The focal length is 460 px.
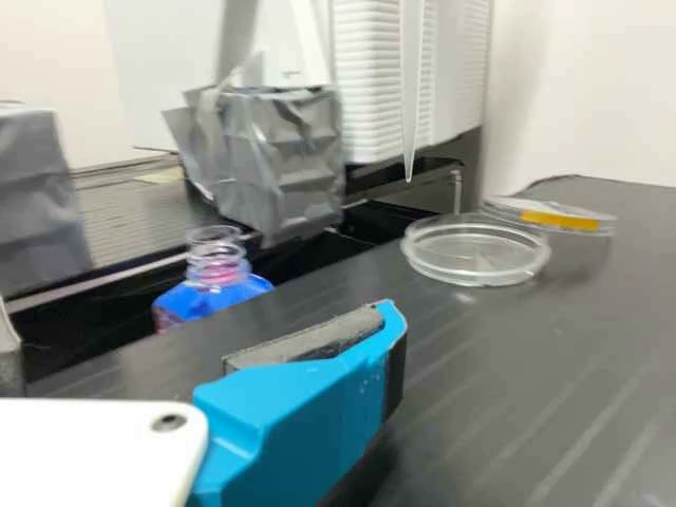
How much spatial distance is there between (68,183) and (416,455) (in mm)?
275

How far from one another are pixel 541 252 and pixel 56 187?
31.4cm

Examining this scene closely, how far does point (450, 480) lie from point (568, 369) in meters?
0.085

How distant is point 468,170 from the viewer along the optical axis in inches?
28.02

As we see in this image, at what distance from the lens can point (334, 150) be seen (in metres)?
0.410

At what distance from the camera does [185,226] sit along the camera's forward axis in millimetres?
429

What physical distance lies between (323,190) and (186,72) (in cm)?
23.8

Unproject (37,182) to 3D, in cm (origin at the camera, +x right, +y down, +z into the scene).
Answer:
(-18.9, -4.5, 29.3)

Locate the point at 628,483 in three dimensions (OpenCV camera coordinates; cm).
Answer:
(9.1, 7.2, 14.6)

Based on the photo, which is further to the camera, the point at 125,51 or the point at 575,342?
the point at 125,51

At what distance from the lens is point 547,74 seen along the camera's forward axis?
60.2cm

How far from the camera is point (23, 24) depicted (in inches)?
29.16

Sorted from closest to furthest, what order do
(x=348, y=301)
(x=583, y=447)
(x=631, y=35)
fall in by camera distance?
1. (x=583, y=447)
2. (x=348, y=301)
3. (x=631, y=35)

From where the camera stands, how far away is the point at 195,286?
295 millimetres

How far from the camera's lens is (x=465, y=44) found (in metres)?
0.550

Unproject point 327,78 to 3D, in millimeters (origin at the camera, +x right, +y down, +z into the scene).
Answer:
(-8, -143, 377)

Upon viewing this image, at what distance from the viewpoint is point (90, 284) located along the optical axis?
0.327m

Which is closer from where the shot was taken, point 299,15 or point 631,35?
point 299,15

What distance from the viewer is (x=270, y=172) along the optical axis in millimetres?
371

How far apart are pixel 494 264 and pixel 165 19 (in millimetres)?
453

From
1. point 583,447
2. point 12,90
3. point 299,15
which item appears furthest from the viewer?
point 12,90

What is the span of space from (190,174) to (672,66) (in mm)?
545

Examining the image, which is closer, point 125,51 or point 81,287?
point 81,287
